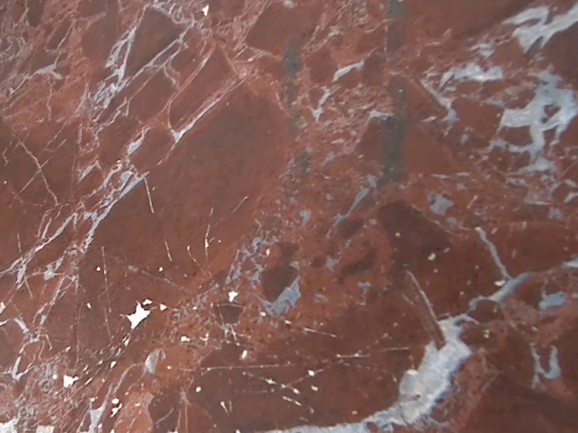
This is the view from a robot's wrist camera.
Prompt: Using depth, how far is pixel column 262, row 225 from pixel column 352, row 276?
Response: Approximately 1.8 in.

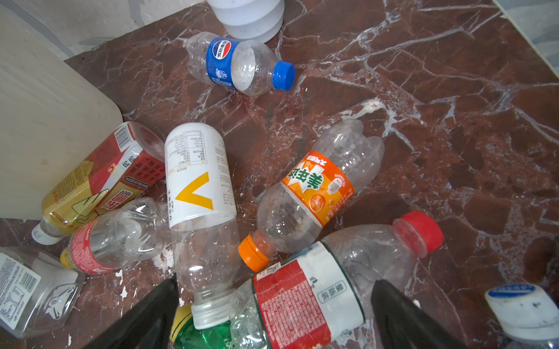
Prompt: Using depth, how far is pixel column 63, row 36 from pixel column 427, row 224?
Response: Approximately 29.4 in.

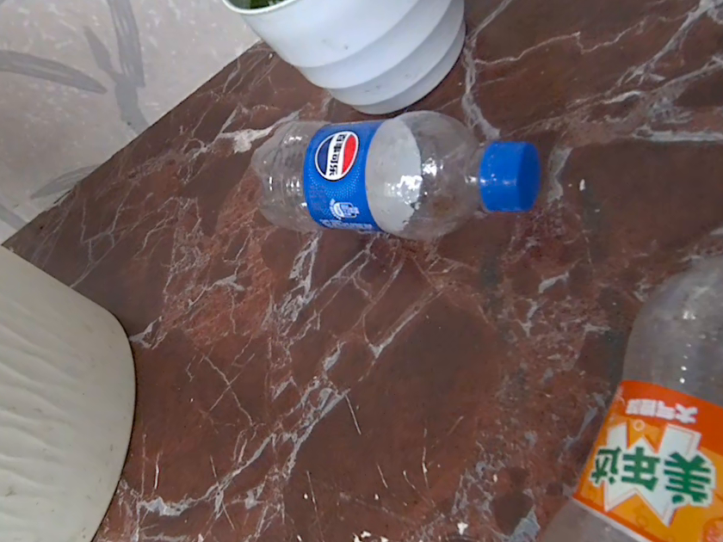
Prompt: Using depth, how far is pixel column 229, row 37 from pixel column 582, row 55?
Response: Approximately 12.5 in.

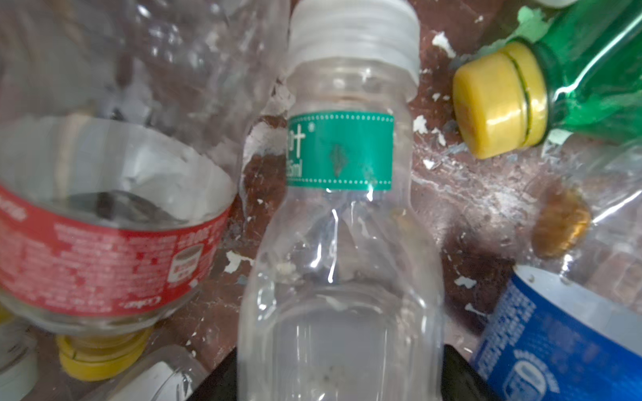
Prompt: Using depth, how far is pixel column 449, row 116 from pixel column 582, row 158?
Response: Approximately 2.1 in.

